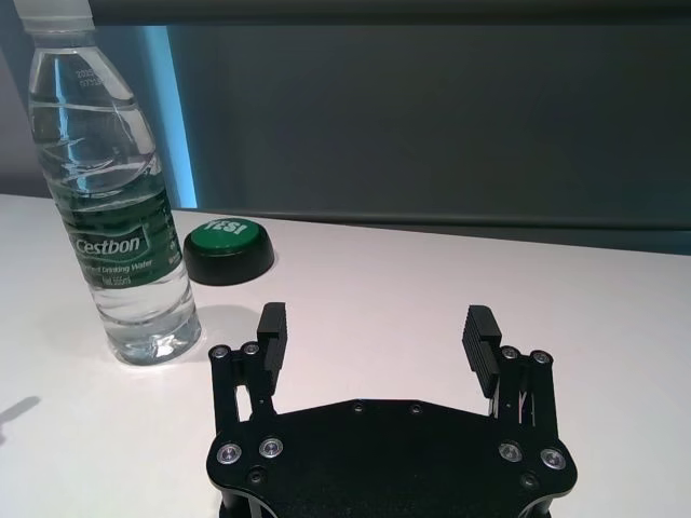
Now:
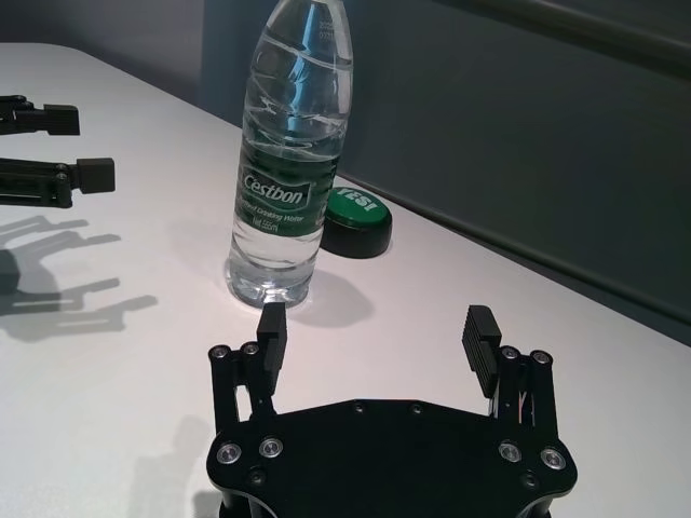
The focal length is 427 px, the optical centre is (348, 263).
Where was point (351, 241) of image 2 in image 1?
[231, 267]
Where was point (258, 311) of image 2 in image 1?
[153, 367]
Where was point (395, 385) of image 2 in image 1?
[306, 382]
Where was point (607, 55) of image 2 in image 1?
[415, 26]
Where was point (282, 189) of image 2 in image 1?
[115, 241]
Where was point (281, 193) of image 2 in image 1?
[116, 245]
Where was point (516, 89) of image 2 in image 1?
[354, 79]
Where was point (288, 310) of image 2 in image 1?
[184, 354]
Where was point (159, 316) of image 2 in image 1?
[44, 413]
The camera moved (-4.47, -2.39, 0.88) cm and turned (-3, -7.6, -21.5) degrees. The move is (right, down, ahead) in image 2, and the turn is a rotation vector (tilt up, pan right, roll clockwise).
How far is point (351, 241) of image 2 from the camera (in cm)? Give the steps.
Match in image 1: (231, 267)
Lens distortion: small
With the camera's turn undone = (231, 267) rotated by (3, 7.6, 21.5) degrees = (299, 213)
Disparity in x = 299 - 351 = -52 px
Pixels from centre = 299 - 348 = -49 px
Depth = (focal length * move right - pixels from centre * move ahead) / disparity = (427 * (-4.47) - (-49) * 0.88) / (-52) = (-1908.69 - (-43.12)) / (-52) = -1865.57 / (-52) = 35.9 cm
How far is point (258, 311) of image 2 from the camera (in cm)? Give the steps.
Match in image 1: (153, 367)
Lens distortion: small
With the camera's turn undone = (153, 367) rotated by (3, 7.6, 21.5) degrees = (199, 276)
Disparity in x = 199 - 258 = -59 px
Pixels from centre = 199 - 348 = -149 px
Depth = (focal length * move right - pixels from centre * move ahead) / disparity = (427 * (-4.47) - (-149) * 0.88) / (-59) = (-1908.69 - (-131.12)) / (-59) = -1777.57 / (-59) = 30.1 cm
